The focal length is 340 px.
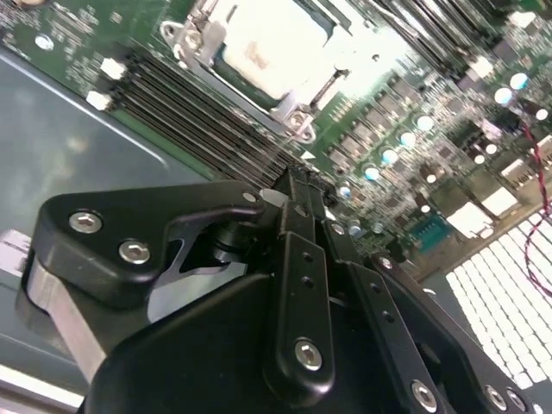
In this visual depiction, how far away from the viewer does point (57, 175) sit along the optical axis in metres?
0.220

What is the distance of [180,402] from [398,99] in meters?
0.183

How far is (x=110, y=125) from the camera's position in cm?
19.9

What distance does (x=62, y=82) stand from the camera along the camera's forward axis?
0.194 metres

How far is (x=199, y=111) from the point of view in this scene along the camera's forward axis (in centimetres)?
19.8

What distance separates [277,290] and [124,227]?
0.036 m

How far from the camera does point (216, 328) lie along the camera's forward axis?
0.067 meters

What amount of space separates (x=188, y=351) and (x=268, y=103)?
0.157 m

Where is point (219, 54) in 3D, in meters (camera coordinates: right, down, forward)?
(-0.029, -0.079, 0.178)

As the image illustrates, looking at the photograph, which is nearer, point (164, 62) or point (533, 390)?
point (533, 390)

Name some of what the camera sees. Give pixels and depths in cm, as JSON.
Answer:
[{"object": "pale chip", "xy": [272, 47], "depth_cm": 17.2}]

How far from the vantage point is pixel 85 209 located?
7.3cm

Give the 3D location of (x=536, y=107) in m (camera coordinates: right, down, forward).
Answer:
(0.142, -0.053, 0.183)

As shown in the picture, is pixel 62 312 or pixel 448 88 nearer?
pixel 62 312

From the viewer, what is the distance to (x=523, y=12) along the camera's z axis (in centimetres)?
16.5

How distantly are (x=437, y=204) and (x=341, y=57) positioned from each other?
0.109m

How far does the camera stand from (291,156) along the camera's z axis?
212 millimetres
